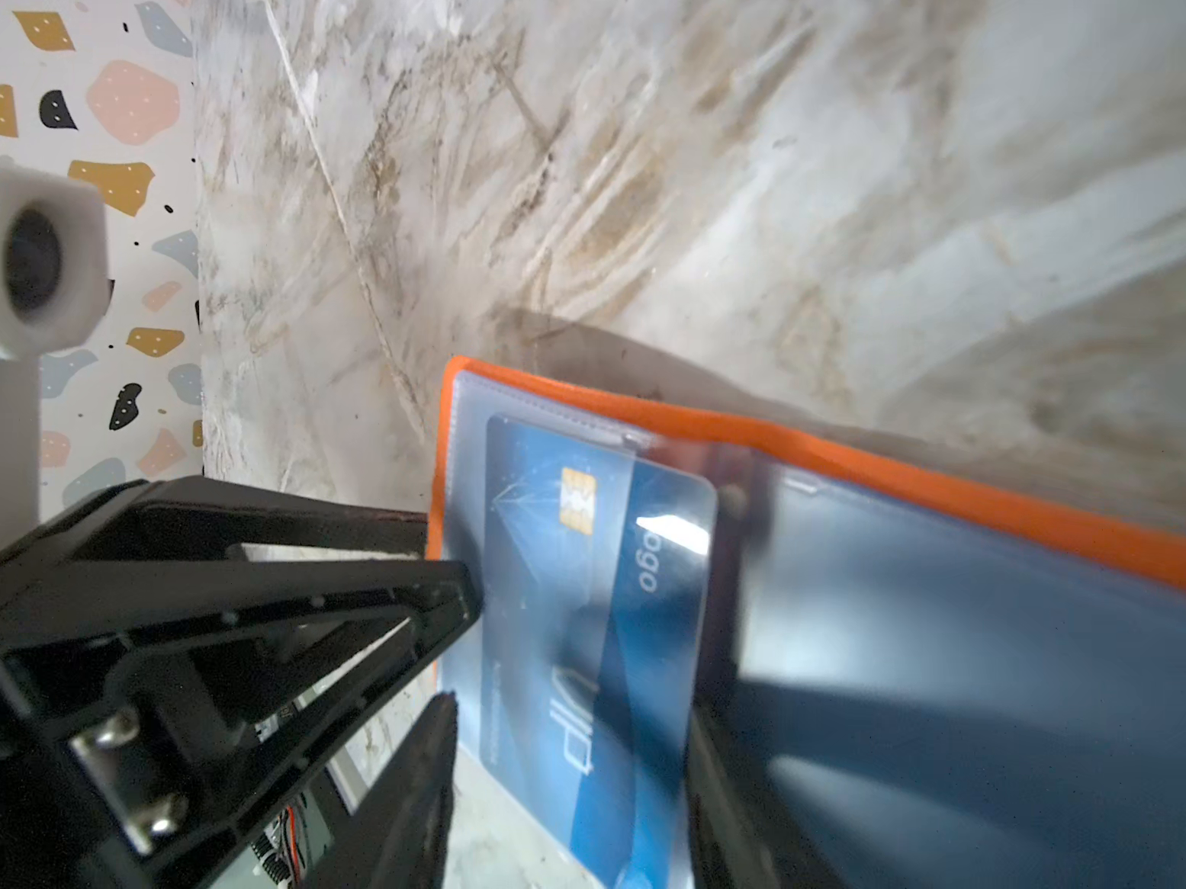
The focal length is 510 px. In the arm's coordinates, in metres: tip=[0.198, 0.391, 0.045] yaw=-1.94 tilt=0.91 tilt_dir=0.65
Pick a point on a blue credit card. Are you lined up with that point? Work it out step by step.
Blue credit card: pixel (597, 524)
Spot straight below the gripper: (595, 703)
Gap right in the image ≈ 0.003 m
Gap up in the image ≈ 0.033 m
Image right, in the arm's axes = (cos(yaw), sin(yaw)) = (cos(-1.94), sin(-1.94)) = (-0.361, -0.933)
Image up, in the arm's axes = (-sin(yaw), cos(yaw)) = (0.933, -0.361)
Move = gap right × image right + gap up × image up = 0.003 × (-0.361, -0.933) + 0.033 × (0.933, -0.361) = (0.030, -0.015) m
Target = tip + move = (0.198, 0.391) + (0.030, -0.015) = (0.228, 0.376) m
Length of the move = √(0.030² + (-0.015)²) = 0.034 m
Lined up (within 0.02 m)? 0.034 ≥ 0.02, so no
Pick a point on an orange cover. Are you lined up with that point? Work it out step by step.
Orange cover: pixel (933, 490)
Spot straight below the gripper: (595, 703)
Gap right in the image ≈ 0.051 m
Gap up in the image ≈ 0.043 m
Image right, in the arm's axes = (cos(yaw), sin(yaw)) = (cos(-1.94), sin(-1.94)) = (-0.361, -0.933)
Image up, in the arm's axes = (-sin(yaw), cos(yaw)) = (0.933, -0.361)
Move = gap right × image right + gap up × image up = 0.051 × (-0.361, -0.933) + 0.043 × (0.933, -0.361) = (0.022, -0.063) m
Target = tip + move = (0.198, 0.391) + (0.022, -0.063) = (0.220, 0.328) m
Length of the move = √(0.022² + (-0.063)²) = 0.067 m
Lined up (within 0.02 m)? 0.067 ≥ 0.02, so no
